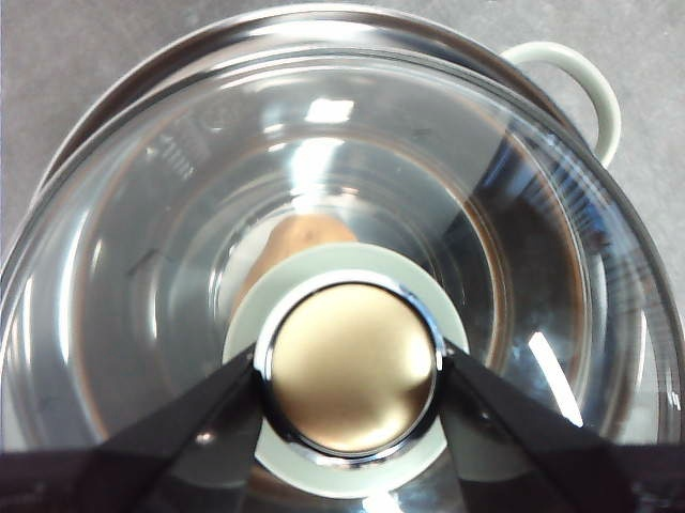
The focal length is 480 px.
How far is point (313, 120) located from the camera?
172mm

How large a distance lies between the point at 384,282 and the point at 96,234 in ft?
0.343

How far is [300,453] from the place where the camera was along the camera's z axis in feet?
0.350

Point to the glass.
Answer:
[299,236]

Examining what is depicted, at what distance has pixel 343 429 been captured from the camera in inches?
4.20

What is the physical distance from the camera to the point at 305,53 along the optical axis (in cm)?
15.5

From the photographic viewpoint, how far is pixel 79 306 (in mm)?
161

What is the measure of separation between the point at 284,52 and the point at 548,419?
0.128 metres

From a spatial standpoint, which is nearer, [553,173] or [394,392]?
[394,392]

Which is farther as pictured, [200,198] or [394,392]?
[200,198]

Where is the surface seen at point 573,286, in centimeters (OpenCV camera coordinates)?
(8.3, 1.1, 18.2)

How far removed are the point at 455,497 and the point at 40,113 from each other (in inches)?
13.40

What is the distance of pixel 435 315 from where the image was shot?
12.1cm

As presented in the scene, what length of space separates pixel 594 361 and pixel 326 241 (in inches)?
4.29

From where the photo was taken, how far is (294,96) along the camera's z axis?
16.3cm

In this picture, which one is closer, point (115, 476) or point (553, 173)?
point (115, 476)

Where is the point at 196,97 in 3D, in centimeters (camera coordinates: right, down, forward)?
(-4.9, -5.1, 15.5)

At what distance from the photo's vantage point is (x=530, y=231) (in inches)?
7.25
